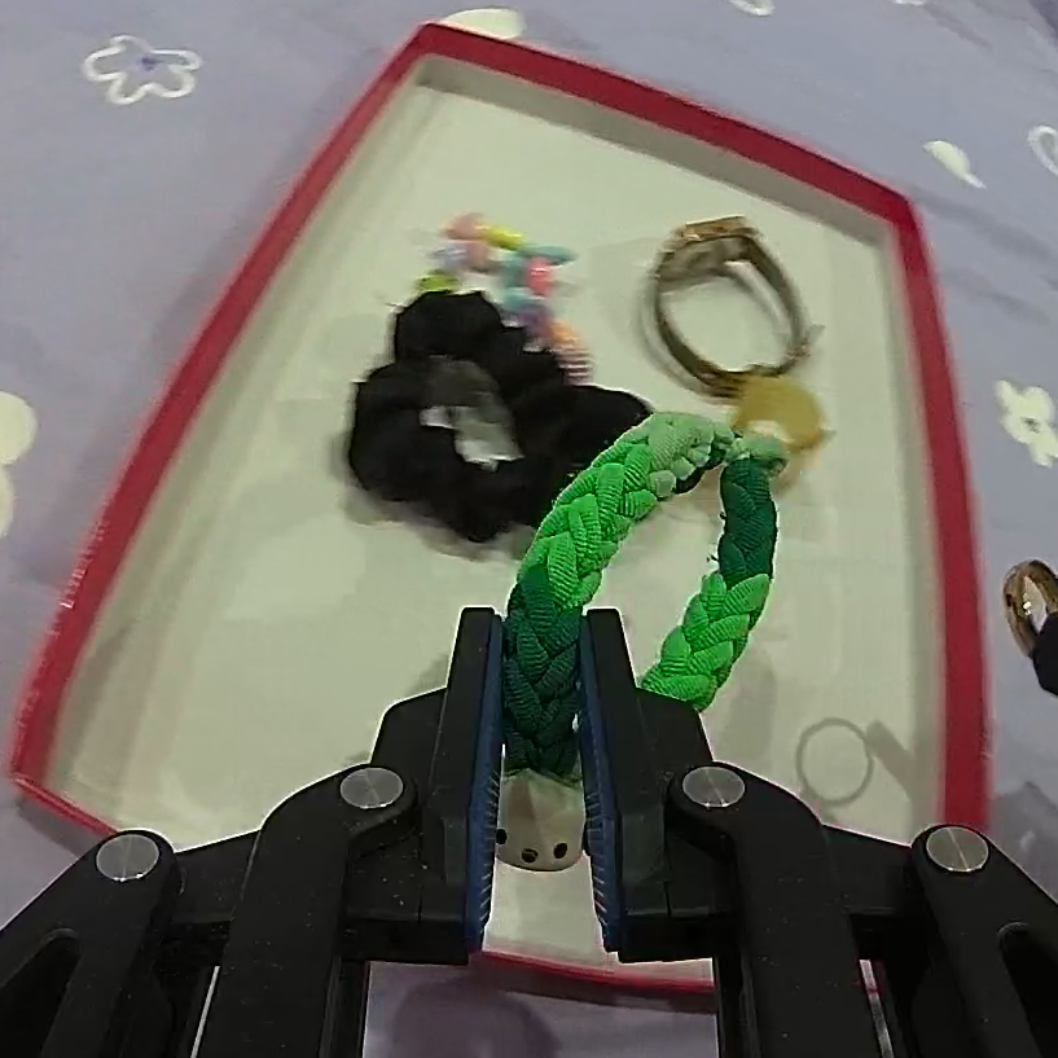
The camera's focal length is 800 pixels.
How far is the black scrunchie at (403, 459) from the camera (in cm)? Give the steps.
True span ~ 5.0 cm
Opposite edges: (424, 511), (532, 348)
Span in the image = sqrt((532 - 424)**2 + (511 - 348)**2) = 196 px
Distance = focal length * true span / span in the image = 800 * 5.0 / 196 = 20.4 cm
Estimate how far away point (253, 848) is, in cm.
7.0
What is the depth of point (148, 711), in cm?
15.4
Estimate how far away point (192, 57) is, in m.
0.24
